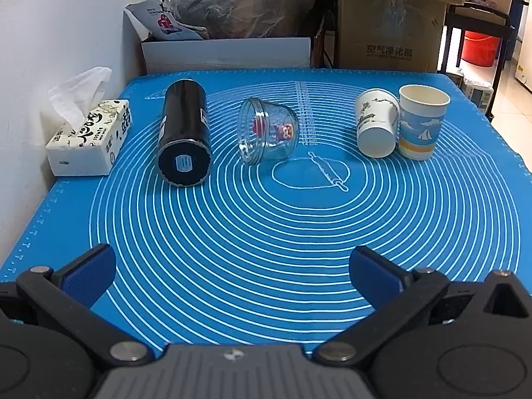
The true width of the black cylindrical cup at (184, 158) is 6.0 cm.
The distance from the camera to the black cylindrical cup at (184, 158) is 41.0 cm.
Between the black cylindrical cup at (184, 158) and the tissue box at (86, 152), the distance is 13.8 cm.
